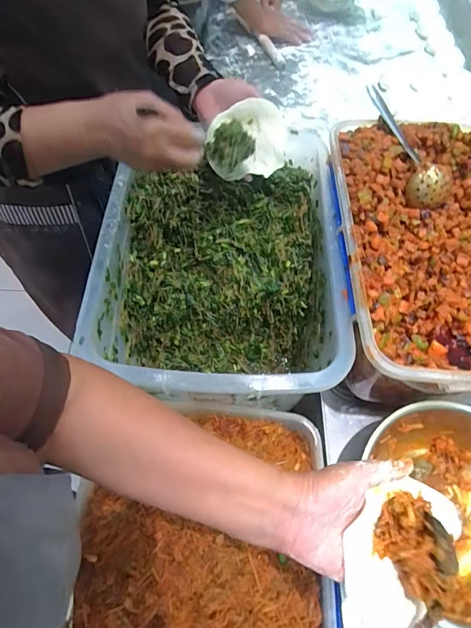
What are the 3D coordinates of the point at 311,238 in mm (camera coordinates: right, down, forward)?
(118, -117, 629)

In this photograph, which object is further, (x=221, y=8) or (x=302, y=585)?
(x=221, y=8)

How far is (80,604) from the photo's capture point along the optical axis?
1.427 feet

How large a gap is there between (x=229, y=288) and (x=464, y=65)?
0.905 m

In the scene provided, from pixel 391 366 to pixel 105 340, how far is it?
0.341 meters

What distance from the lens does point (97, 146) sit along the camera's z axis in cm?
45.8

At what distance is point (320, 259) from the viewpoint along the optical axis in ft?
1.908

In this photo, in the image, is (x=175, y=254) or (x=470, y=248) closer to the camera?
(x=470, y=248)

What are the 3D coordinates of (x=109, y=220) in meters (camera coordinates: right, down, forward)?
(-0.172, -0.127, 0.551)

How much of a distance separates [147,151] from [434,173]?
0.370 m

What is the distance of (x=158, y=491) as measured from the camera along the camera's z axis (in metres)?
0.315

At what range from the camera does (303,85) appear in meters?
1.006

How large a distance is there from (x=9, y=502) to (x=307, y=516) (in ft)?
0.657

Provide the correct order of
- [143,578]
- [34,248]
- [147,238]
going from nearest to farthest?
[143,578] → [147,238] → [34,248]

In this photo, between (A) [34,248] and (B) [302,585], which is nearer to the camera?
(B) [302,585]

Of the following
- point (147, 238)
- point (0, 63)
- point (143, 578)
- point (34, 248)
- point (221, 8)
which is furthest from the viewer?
point (221, 8)

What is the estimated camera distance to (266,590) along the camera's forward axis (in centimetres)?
42.4

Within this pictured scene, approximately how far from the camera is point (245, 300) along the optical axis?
2.070 ft

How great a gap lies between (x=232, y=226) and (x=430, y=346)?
347 mm

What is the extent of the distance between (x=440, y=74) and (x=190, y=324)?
0.904 m

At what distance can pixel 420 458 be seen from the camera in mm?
559

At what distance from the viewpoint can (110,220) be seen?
55.3 centimetres

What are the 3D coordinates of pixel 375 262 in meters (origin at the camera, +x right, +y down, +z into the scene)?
(0.174, -0.064, 0.501)
